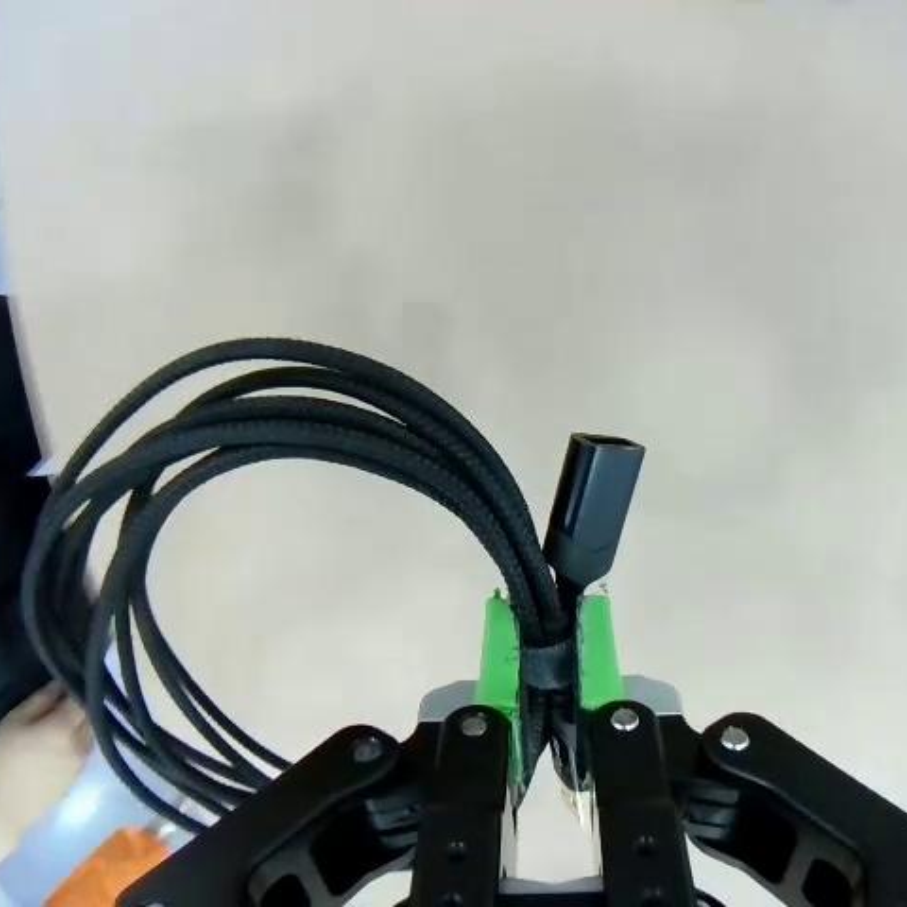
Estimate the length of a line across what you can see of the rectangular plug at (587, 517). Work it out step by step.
Real size ≈ 3.3 cm
Edge pixels: (569, 589), (609, 437)
Apparent size = √((609 − 569)² + (589 − 437)²) = 157 px
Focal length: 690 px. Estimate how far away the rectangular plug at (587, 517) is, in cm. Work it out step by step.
Depth = focal length × real size / apparent size = 690 × 3.3 / 157 = 14.5 cm
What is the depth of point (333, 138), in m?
0.247
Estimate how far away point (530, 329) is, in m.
0.272
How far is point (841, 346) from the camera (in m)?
0.267
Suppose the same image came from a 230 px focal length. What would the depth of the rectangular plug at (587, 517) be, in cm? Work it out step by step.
Depth = focal length × real size / apparent size = 230 × 3.3 / 157 = 4.8 cm
